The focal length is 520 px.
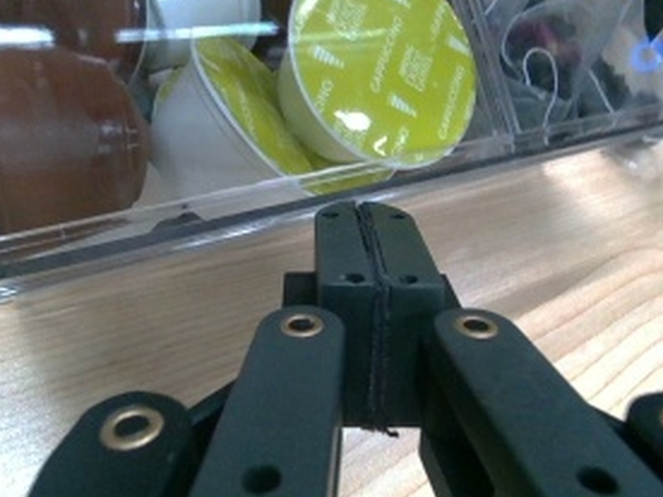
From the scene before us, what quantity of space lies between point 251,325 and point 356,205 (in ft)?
0.222

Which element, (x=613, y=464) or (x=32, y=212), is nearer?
(x=613, y=464)

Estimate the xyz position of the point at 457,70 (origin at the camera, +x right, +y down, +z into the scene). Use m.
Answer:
(0.033, -0.047, 0.138)

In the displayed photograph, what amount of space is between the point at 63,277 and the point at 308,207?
50 millimetres

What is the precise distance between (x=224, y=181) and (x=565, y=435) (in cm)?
8.4

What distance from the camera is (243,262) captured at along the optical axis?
190mm

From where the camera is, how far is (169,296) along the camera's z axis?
17.4 cm

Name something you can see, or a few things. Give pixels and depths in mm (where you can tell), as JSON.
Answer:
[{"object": "brown capsules", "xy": [46, 135], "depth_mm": 94}, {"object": "clear drawer", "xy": [212, 222]}]

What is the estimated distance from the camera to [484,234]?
0.237m

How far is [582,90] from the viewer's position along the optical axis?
20.8 cm

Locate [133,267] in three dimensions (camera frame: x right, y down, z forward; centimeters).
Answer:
(-6.7, 0.7, 17.6)

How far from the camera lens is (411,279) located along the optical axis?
0.089 meters

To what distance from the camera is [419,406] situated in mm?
88

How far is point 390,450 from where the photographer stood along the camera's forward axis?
165 millimetres

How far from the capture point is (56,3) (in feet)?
0.380

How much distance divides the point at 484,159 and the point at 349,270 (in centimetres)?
6.6

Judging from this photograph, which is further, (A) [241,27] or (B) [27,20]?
(A) [241,27]

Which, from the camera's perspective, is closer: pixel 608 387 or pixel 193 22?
pixel 193 22
